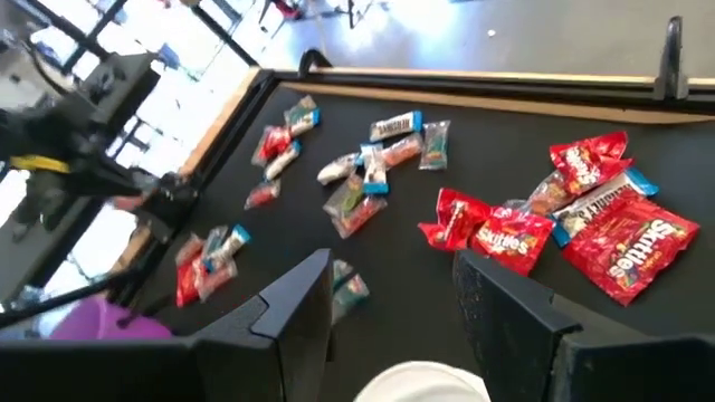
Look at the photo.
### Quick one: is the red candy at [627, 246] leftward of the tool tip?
no

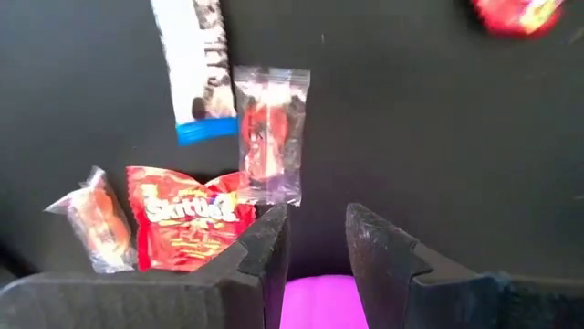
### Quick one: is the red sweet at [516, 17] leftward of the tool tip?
no

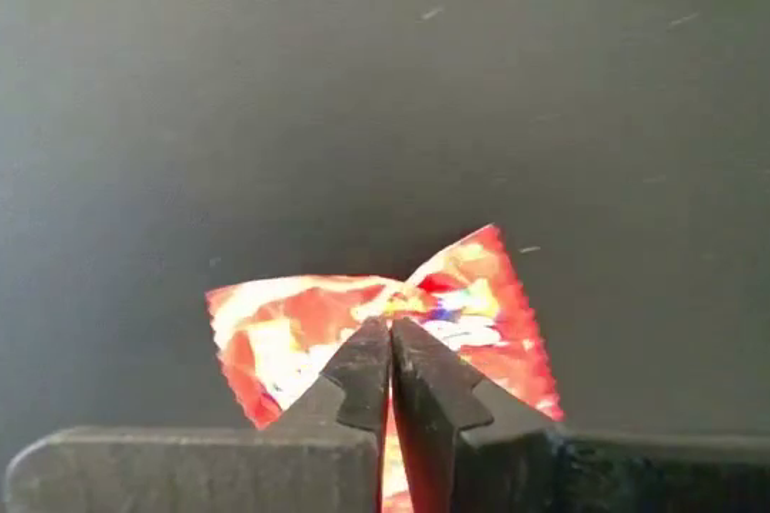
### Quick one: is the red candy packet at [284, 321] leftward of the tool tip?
yes

